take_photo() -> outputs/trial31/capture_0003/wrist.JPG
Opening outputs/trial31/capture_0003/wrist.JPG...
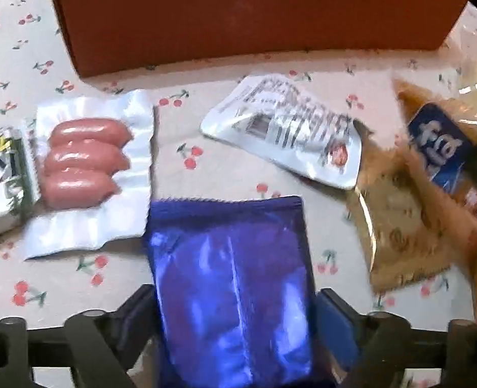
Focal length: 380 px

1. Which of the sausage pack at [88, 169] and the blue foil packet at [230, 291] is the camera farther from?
The sausage pack sits farther back.
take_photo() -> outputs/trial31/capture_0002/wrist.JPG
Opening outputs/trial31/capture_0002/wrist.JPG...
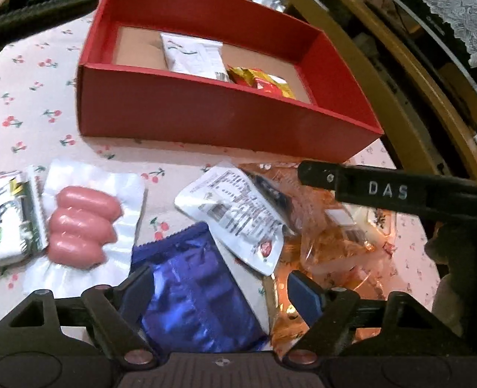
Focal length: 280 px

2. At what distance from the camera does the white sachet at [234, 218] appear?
Its depth is about 205 mm.
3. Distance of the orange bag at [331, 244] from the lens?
Approximately 215 mm.
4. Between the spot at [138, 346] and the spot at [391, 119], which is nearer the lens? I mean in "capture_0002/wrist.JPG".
The spot at [138, 346], by the look of it.
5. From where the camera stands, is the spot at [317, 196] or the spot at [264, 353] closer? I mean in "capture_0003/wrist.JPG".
Going with the spot at [264, 353].
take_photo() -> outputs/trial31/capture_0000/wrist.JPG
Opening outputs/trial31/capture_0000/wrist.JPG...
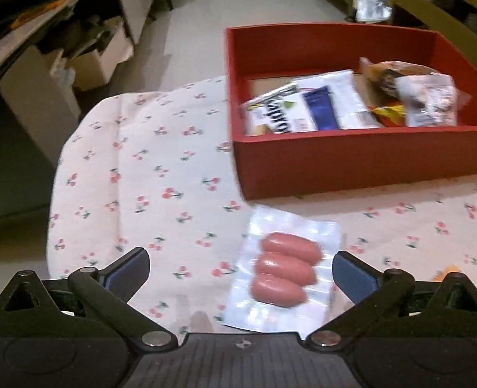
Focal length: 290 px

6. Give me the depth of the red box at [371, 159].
It's 202 mm away.
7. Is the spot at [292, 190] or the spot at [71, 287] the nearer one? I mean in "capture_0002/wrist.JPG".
The spot at [71, 287], by the look of it.
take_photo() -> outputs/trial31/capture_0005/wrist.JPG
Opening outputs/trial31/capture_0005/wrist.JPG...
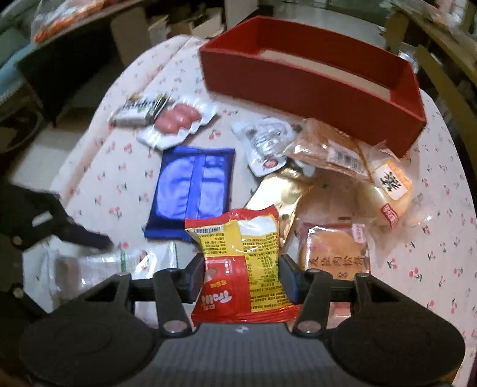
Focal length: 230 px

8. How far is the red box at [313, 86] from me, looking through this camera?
It's roughly 230 mm from the lens.
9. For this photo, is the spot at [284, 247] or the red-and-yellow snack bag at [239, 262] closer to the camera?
The nearer one is the red-and-yellow snack bag at [239, 262].
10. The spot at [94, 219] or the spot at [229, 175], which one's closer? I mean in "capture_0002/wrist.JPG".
Looks like the spot at [94, 219].
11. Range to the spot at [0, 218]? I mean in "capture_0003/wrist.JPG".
It's about 157 mm away.
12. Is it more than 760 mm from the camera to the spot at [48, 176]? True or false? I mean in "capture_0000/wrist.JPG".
False
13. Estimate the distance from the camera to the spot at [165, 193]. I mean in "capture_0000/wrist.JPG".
253 mm.
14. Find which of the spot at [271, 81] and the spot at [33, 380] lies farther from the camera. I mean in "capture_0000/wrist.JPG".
The farther one is the spot at [271, 81].
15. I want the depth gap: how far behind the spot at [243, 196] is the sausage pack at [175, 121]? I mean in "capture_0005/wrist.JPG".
The gap is 40 mm.
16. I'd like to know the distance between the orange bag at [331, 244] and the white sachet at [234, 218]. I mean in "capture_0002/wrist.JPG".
Around 82 mm.
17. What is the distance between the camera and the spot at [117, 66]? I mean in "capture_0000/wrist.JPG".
About 724 mm from the camera.
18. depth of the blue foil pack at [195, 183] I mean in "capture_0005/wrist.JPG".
Maybe 211 mm.
